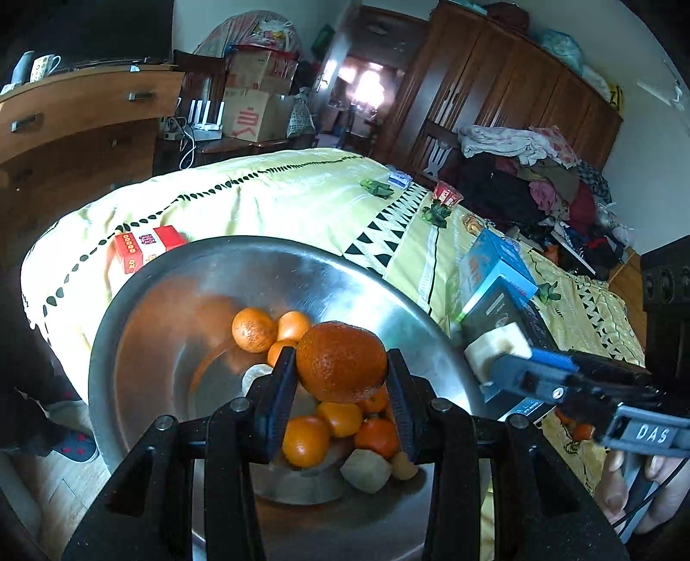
I want to know how far the blue-and-black box at x=495, y=284 is from the bedspread at x=280, y=194. Give it in cm. Answer: 46.4 centimetres
Which of these two is further from the camera: the large dark orange at x=340, y=362, the round metal basin at x=142, y=327? Answer: the round metal basin
Work out which of the red box at x=146, y=248 and the bedspread at x=280, y=194 is closer to the camera. Answer: the red box
How wide does the large dark orange at x=340, y=362 measure (cm)? Answer: 3.9 centimetres
